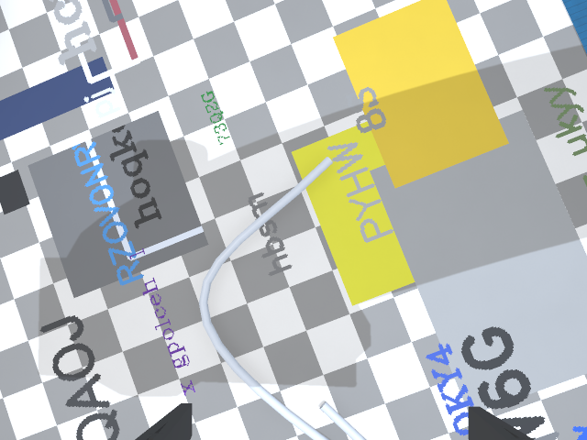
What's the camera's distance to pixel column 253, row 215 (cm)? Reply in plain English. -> Measured from the camera, pixel column 253, row 215 is 26.0 centimetres away.
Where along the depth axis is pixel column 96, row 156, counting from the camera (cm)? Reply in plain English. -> The distance between the lens and pixel column 96, row 156 is 27.0 centimetres.
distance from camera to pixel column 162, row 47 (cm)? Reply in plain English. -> Relative to the camera, pixel column 162, row 47 sits at a depth of 26.9 centimetres.
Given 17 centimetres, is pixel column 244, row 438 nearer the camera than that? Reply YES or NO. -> NO
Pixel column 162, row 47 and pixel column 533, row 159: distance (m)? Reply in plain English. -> distance from pixel column 162, row 47 to pixel column 533, row 159 is roughly 0.229 metres
